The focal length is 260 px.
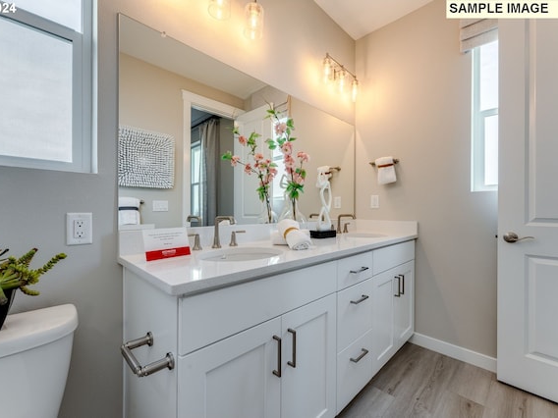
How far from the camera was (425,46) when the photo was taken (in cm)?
195

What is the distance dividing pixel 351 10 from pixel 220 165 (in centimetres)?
170

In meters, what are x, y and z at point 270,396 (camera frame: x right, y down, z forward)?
(-0.03, 0.66, 0.93)

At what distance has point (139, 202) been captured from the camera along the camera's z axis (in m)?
1.13

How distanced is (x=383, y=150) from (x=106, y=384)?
225 centimetres

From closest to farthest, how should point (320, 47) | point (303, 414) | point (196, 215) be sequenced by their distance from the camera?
point (303, 414) → point (196, 215) → point (320, 47)

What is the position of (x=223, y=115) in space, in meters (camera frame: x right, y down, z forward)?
(-0.30, -0.51, 1.43)

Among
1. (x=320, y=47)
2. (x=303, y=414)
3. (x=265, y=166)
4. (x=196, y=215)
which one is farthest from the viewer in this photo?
(x=320, y=47)

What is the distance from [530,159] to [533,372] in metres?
1.18

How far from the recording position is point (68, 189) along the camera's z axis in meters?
0.94

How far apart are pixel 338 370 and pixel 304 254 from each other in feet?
1.94

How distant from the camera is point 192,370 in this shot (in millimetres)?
729

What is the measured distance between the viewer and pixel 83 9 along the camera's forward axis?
103 centimetres

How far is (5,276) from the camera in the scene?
0.68m

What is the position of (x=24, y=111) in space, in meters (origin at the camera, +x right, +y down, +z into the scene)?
(-0.91, -0.35, 0.96)

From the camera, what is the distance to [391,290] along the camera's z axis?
65.1 inches

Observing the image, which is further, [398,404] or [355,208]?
[355,208]

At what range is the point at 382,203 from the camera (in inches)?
85.8

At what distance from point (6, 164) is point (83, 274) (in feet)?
1.47

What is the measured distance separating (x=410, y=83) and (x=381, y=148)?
0.53 m

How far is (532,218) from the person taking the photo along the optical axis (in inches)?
55.3

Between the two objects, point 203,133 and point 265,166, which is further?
point 265,166

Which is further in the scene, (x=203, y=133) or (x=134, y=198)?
(x=203, y=133)
